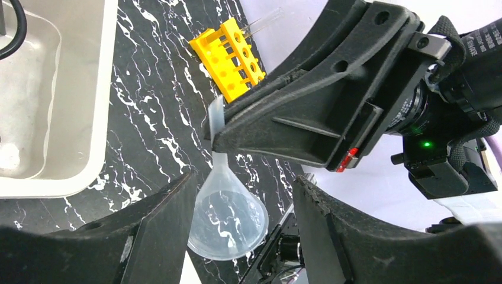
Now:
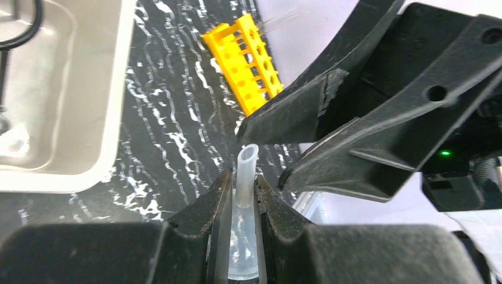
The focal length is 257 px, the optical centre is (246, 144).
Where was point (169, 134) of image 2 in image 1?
[161, 140]
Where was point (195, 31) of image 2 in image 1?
[181, 37]
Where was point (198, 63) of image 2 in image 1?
[186, 68]
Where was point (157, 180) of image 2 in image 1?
[150, 185]
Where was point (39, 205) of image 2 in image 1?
[34, 215]
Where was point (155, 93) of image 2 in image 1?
[146, 100]
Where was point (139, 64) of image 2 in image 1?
[127, 73]
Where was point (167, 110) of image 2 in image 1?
[158, 116]
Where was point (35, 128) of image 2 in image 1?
[26, 139]
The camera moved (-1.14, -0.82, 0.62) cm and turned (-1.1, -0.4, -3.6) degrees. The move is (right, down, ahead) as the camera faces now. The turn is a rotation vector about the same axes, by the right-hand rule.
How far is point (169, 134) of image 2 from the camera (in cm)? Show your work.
Same point in image 1: (161, 140)
Lens distortion: small
Without the rotation = (161, 140) rotated by (1.1, 0.4, 3.6) degrees = (164, 130)
Shift in x = 164 - 169 = -5 px, too small to triangulate
Depth ~ 42.0 cm
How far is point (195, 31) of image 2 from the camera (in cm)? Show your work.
Same point in image 1: (181, 37)
Lens distortion: small
Without the rotation = (181, 37) rotated by (1.1, 0.4, 3.6) degrees = (189, 27)
Shift in x = 189 - 195 = -6 px, too small to triangulate
Depth ~ 48.6 cm
